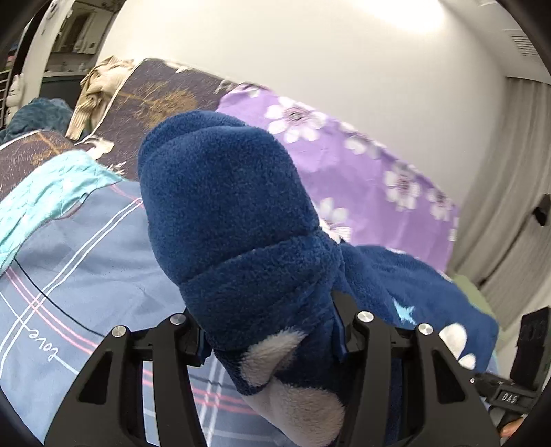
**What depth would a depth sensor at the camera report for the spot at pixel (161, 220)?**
I'd say 7.2 centimetres.

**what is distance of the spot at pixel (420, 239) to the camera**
Estimated at 90.1 centimetres.

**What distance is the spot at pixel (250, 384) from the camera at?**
The depth is 7.5 centimetres.

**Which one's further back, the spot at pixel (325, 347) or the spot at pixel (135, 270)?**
I think the spot at pixel (135, 270).

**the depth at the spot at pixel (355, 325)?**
7.4 centimetres, roughly.

